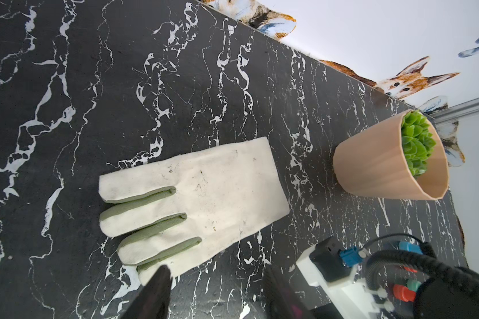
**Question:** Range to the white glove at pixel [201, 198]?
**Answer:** It's roughly 0.261 metres from the lens.

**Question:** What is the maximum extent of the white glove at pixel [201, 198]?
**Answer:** 0.255 metres.

